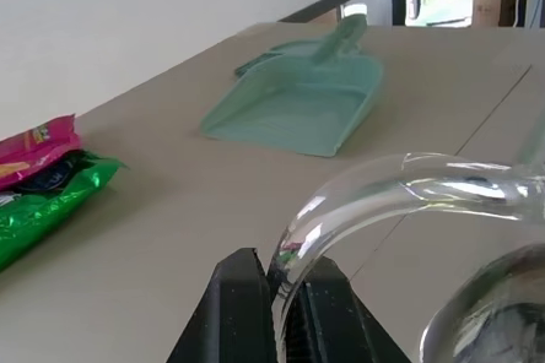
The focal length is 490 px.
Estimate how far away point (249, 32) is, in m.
0.70
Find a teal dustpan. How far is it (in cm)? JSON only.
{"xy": [273, 97], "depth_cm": 47.8}
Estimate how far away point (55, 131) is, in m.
0.44
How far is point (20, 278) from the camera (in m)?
0.32
